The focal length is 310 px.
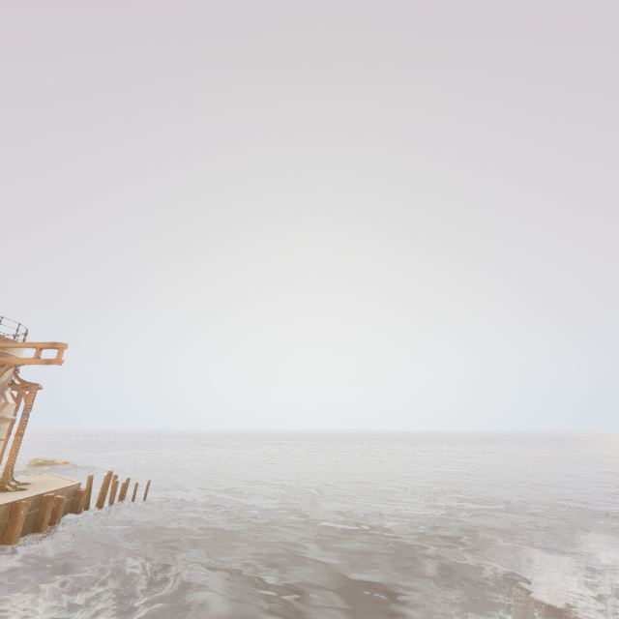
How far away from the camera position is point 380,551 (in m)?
14.2

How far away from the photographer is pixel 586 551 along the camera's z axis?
14203 millimetres

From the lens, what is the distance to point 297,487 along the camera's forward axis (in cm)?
2934

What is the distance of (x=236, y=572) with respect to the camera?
12125 millimetres

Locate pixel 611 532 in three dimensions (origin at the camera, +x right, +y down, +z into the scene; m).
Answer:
(16.48, 12.16, 16.88)

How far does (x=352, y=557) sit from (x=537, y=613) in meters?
7.22

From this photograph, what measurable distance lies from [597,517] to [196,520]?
2512 centimetres

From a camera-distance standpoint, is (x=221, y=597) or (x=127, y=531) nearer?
(x=221, y=597)

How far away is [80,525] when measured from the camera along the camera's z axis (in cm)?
1786

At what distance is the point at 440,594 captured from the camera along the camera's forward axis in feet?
34.5

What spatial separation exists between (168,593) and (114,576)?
9.37 feet

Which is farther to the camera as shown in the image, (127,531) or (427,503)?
(427,503)

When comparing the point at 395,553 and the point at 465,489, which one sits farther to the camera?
the point at 465,489

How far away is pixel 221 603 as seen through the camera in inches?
392

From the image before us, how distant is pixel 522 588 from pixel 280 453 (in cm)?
6587

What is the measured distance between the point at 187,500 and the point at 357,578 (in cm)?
1758

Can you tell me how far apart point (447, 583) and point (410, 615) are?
9.37 feet

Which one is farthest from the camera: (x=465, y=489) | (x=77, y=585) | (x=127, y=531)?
(x=465, y=489)

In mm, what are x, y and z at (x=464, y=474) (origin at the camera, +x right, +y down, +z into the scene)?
(19216, 20413, 38312)

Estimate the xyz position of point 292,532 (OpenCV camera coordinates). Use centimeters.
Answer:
(-92, 1208, 1677)

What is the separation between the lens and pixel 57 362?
14484mm

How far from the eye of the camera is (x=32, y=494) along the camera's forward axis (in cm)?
1388

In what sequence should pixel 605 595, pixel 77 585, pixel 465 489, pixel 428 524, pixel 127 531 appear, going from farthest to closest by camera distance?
pixel 465 489 > pixel 428 524 > pixel 127 531 > pixel 77 585 > pixel 605 595
